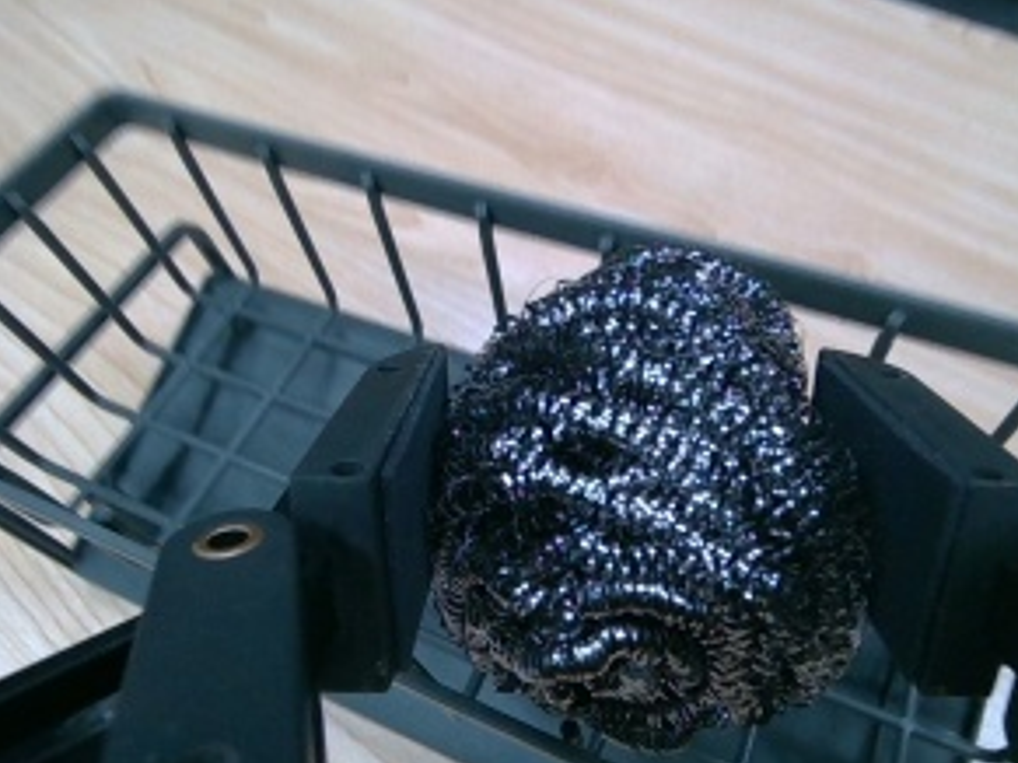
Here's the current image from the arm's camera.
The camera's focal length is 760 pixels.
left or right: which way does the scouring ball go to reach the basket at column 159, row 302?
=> left
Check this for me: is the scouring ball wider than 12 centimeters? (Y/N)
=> N
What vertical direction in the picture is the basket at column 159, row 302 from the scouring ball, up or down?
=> up
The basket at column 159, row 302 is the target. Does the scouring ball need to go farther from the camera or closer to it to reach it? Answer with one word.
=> farther
